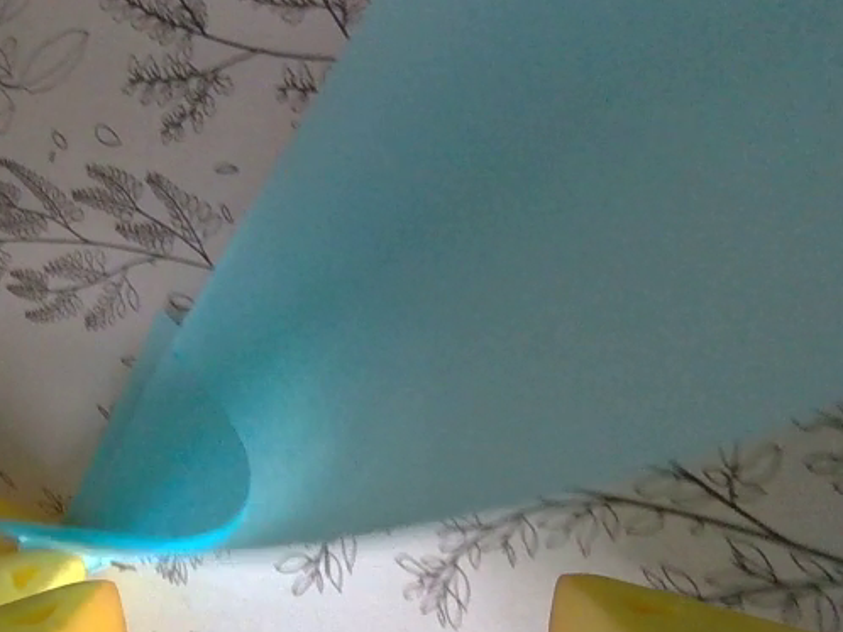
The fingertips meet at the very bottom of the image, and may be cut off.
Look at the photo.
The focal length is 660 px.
**Question:** Could you work out how far sideways the hand needs to shift to line up with the light-blue paper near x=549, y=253? Tell me briefly.
**Answer:** Approximately 3.3 cm right.

**Question:** After going 1 cm forward, am I still short of the light-blue paper? Return a boolean.
**Answer:** True

**Question:** Quick one: in the hand's frame, is the light-blue paper up or down from the tool line, and how far? Tell me briefly.
**Answer:** Approximately 4.4 cm up.

